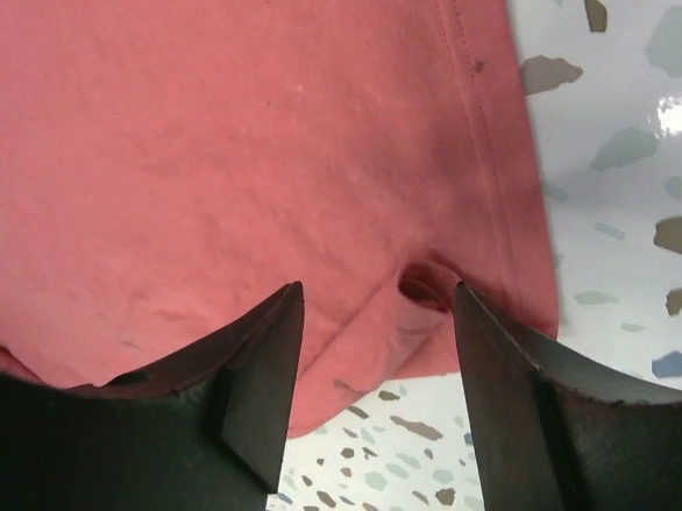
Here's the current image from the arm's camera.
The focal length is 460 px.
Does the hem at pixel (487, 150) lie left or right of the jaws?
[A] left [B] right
B
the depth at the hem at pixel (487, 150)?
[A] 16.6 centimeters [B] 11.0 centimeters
A
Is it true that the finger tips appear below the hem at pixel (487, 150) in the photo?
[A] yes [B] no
A
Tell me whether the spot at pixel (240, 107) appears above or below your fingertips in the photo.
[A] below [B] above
B
